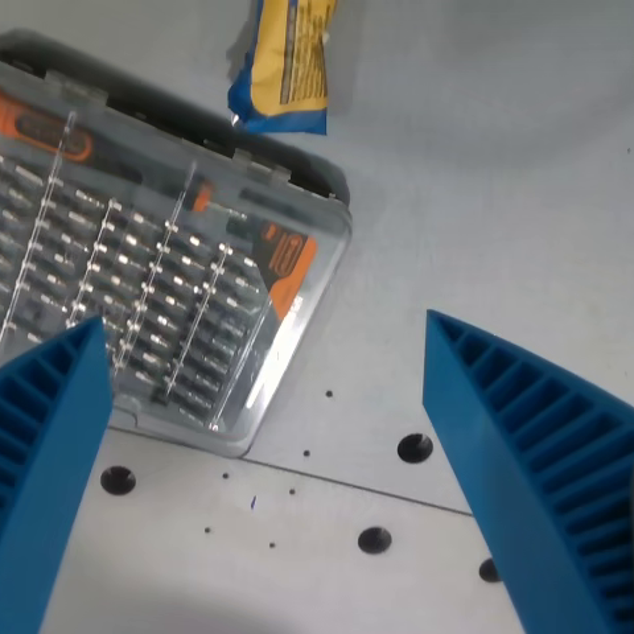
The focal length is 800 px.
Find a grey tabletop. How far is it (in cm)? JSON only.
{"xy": [506, 198], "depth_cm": 35.3}
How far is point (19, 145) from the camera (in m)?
0.320
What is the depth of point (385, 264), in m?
0.365
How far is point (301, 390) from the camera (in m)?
0.392
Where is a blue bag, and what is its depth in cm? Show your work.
Location: (285, 69)
Opposite edges: (244, 62), (325, 69)
Size in the image = √((325 - 244)² + (69 - 62)²) = 81 px
True size ≈ 3.1 cm
Depth = focal length · true size / size in the image = 800 · 3.1 / 81 = 30.6 cm
